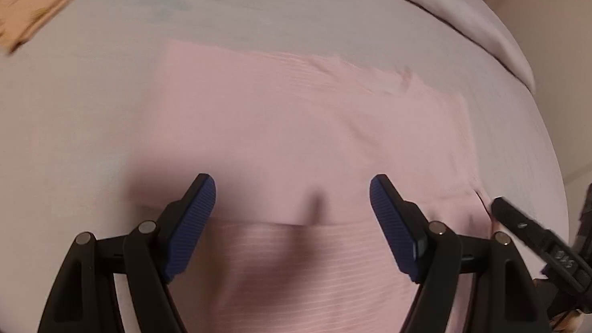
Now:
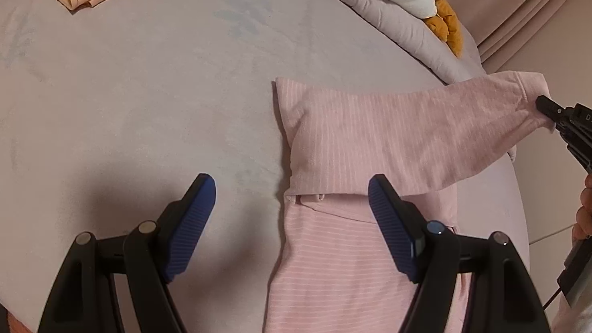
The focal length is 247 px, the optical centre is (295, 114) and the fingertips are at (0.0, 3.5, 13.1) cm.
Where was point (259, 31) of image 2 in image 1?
[190, 6]
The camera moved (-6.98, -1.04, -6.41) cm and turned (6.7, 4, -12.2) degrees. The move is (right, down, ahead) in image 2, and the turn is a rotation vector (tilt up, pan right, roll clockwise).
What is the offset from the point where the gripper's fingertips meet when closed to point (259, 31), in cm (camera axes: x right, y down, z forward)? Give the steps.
Match in image 1: (190, 6)
Lens distortion: too large to triangulate
Estimated depth ≈ 33.9 cm
Right of the camera ≈ -5.2 cm
Down from the camera ≈ -11.9 cm
From the fingertips = (right, down, depth) − fingertips = (-5.2, -11.9, 33.9) − (0.0, 3.5, 13.1) = (-5.2, -15.4, 20.8) cm
Would the fingertips close on that exact spot? no
